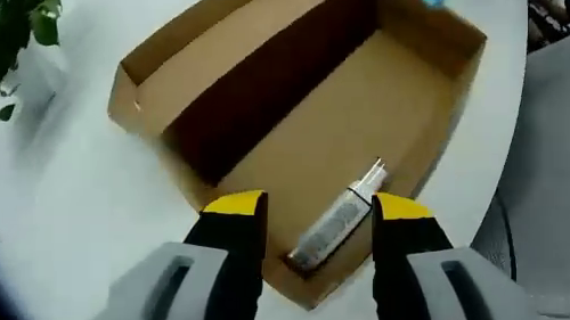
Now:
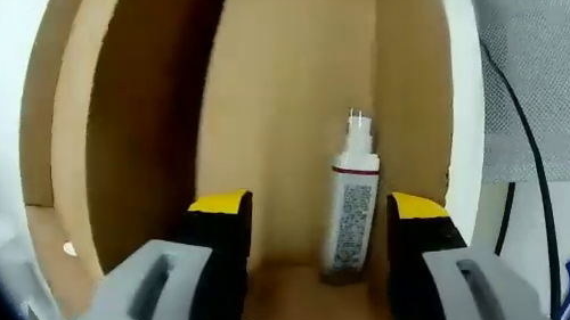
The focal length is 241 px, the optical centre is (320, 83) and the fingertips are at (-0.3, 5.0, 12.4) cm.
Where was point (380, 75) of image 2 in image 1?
[409, 154]
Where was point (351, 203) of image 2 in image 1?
[341, 213]
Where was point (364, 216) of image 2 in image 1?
[344, 228]
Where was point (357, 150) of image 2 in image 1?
[368, 184]
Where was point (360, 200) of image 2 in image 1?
[348, 215]
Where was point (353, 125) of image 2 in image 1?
[374, 170]
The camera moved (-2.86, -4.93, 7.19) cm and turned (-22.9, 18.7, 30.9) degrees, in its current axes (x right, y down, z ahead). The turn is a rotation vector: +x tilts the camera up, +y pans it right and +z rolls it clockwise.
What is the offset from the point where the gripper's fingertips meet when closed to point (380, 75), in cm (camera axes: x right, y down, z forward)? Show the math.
In image 1: (409, 154)
Lens distortion: too large to triangulate
Depth ≈ 17.5 cm
Right of the camera = (x - centre x) × depth / focal length = (380 - 320) × 17.5 / 241 = 4.4 cm
Down from the camera = (y - centre y) × depth / focal length = (75 - 83) × 17.5 / 241 = -0.6 cm
From the fingertips = (right, down, depth) - fingertips = (4.4, -0.6, 17.5) - (-0.3, 5.0, 12.4) = (4.7, -5.6, 5.1) cm
Between the fingers? no
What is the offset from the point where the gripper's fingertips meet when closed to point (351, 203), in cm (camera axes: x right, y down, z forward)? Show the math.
In image 1: (341, 213)
Lens distortion: significant, but it mostly cancels in the depth
Corrected for the turn = (341, 213) rotated by (22.9, -18.7, -30.9) degrees = (299, 103)
Parallax in y = 103 - 203 = -100 px
Pixels from centre = 103 - 83 = 20 px
Depth = (focal length × move down - pixels from centre × move ahead) / parallax = (241 × (-4.93) - 20 × 7.19) / (-100) = (-1188.13 - 143.8) / (-100) = -1331.93 / (-100) = 13.3 cm
Right of the camera ≈ 1.9 cm
Down from the camera ≈ 7.3 cm
From the fingertips = (right, down, depth) - fingertips = (1.9, 7.3, 13.3) - (-0.3, 5.0, 12.4) = (2.2, 2.3, 0.9) cm
Between the fingers? no
